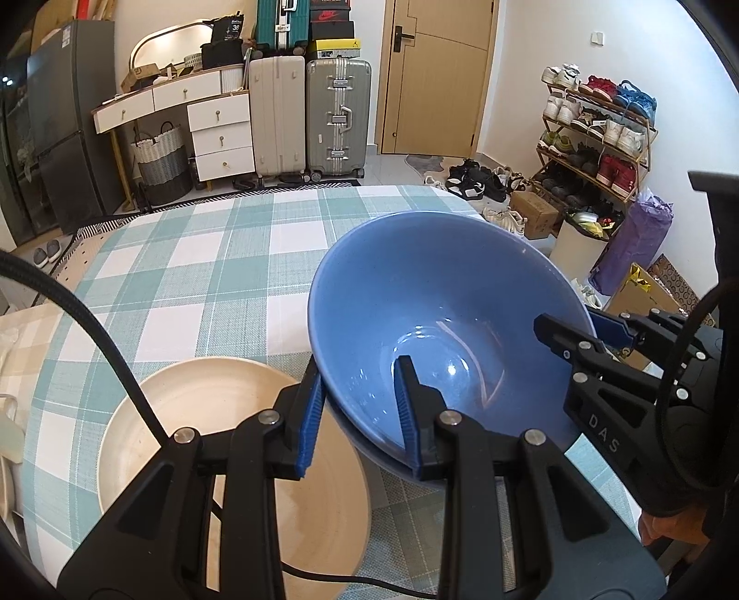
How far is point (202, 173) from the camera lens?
4.756 feet

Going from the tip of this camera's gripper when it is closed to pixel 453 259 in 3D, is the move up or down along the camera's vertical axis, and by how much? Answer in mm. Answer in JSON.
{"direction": "up", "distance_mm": 58}

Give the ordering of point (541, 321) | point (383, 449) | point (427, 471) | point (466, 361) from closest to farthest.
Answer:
point (427, 471) < point (383, 449) < point (541, 321) < point (466, 361)

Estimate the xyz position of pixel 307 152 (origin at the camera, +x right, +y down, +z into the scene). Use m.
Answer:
(-0.335, -0.836, 1.560)

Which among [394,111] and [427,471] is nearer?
[427,471]

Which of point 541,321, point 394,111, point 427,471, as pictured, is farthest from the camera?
point 394,111

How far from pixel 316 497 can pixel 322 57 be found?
6.012 feet

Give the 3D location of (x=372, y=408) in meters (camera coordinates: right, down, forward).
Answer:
(0.006, 0.072, 0.160)

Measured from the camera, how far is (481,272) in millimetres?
200

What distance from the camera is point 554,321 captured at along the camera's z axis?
14.5 centimetres

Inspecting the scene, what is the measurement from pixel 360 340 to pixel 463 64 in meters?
2.678

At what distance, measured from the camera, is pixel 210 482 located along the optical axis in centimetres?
6.0

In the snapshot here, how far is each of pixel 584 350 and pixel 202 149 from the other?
1.848m

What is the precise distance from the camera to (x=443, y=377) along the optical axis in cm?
19.8

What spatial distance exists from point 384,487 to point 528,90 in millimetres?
2676

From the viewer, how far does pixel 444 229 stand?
0.200 m

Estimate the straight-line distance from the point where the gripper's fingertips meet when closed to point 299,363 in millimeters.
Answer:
136

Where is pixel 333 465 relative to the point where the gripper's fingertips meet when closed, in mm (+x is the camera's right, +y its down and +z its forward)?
(-20, 88, 39)

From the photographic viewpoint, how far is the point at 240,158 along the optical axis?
4.822 ft

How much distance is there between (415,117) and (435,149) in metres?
0.375

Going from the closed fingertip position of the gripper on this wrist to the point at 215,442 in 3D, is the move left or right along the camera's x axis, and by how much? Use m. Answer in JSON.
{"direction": "left", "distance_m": 0.044}

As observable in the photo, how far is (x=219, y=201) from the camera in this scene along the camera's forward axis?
45.1 centimetres

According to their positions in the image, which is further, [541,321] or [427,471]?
[541,321]

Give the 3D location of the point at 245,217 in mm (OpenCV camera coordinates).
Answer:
(-189, -116, 419)

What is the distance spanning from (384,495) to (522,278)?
0.647ft

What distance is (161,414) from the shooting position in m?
0.174

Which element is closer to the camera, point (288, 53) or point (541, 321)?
point (541, 321)
